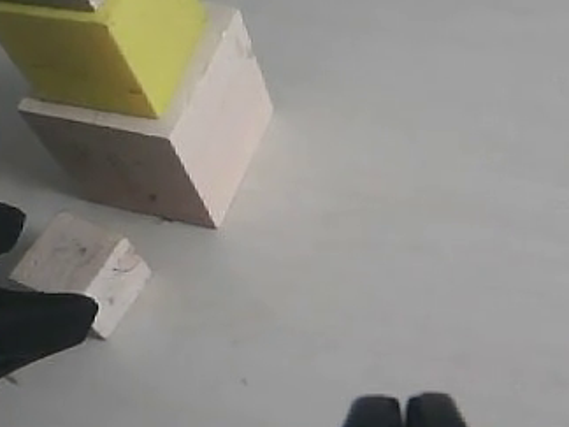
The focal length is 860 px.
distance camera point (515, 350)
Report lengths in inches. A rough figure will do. 15
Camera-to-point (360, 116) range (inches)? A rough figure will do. 19
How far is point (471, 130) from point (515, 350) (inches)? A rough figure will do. 5
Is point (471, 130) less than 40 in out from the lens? yes
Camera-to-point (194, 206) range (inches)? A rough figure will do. 17
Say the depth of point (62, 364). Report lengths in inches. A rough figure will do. 17
